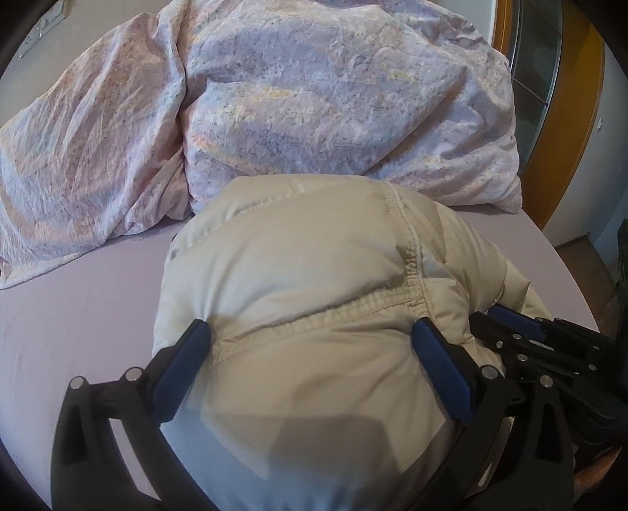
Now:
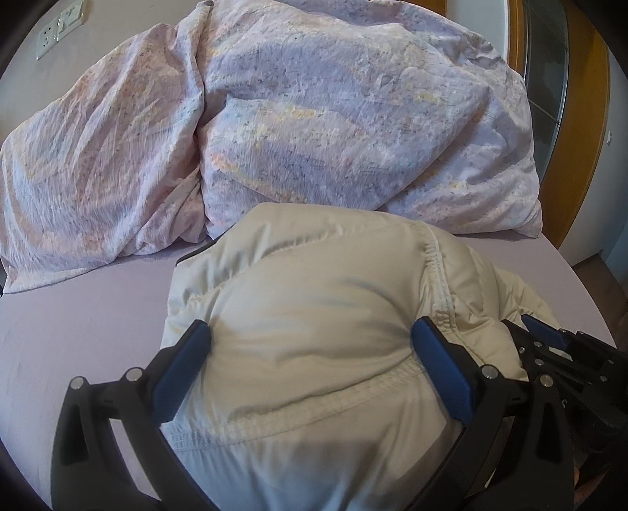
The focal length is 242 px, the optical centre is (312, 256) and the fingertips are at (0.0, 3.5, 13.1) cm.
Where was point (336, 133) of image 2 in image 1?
[311, 111]
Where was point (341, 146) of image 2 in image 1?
[315, 124]
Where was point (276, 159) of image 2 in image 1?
[254, 137]
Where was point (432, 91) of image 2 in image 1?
[406, 70]
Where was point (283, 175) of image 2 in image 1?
[260, 152]
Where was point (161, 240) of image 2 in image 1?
[148, 219]
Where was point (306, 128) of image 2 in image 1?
[282, 108]
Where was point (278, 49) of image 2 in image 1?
[255, 34]
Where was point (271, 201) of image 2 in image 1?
[249, 175]
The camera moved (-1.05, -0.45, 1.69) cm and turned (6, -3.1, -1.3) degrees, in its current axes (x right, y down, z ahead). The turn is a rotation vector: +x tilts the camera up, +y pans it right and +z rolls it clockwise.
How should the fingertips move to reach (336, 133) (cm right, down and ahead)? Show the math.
Same point in image 1: (311, 111)
Lens distortion: too large to triangulate
Depth by eye ≈ 22.4 cm
Right of the camera ≈ 2.4 cm
Down from the camera ≈ -12.6 cm
Offset = (right, down, depth) - fingertips = (2.4, -12.6, 22.4) - (0.0, 3.5, 13.1) = (2.4, -16.1, 9.3) cm
Between the fingers? no
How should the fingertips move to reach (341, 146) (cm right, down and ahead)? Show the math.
Same point in image 1: (315, 124)
Lens distortion: too large to triangulate
Depth by eye ≈ 22.7 cm
Right of the camera ≈ 2.9 cm
Down from the camera ≈ -11.2 cm
Offset = (right, down, depth) - fingertips = (2.9, -11.2, 22.7) - (0.0, 3.5, 13.1) = (2.9, -14.7, 9.6) cm
Between the fingers? no
